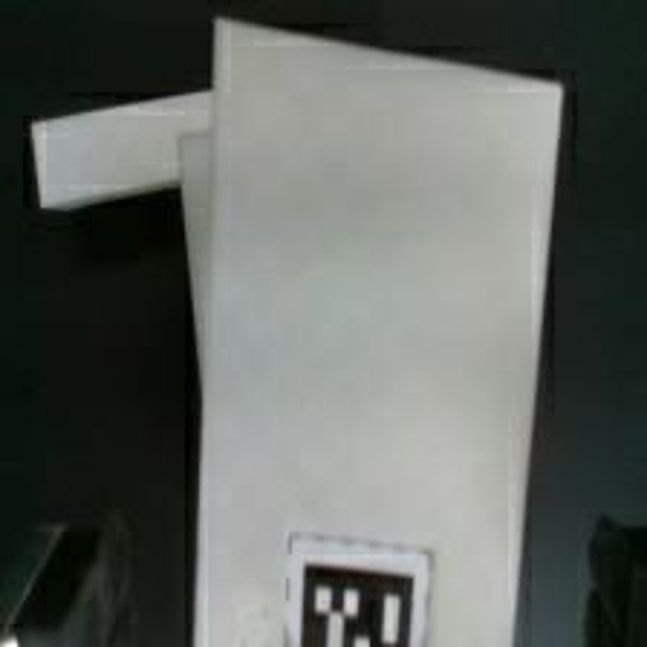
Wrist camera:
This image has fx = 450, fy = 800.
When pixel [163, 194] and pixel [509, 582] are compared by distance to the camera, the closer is pixel [509, 582].
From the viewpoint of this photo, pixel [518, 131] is 7.6 centimetres away.
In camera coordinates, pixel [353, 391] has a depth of 7.9 centimetres.
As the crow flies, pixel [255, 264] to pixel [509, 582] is 5.6 centimetres.
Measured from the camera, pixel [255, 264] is 7.6 centimetres away.
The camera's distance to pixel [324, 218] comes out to 7.6 centimetres.
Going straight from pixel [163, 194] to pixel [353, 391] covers 18.4 centimetres.
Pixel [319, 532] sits 8.0 centimetres from the camera.
